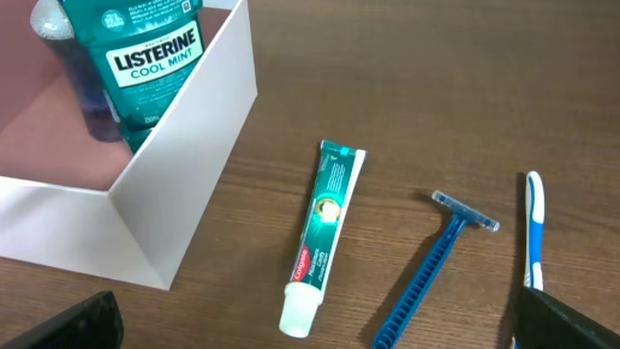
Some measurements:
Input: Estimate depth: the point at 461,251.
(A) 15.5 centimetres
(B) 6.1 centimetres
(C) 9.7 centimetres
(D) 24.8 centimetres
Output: D
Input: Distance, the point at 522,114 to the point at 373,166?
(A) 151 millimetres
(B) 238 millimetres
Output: A
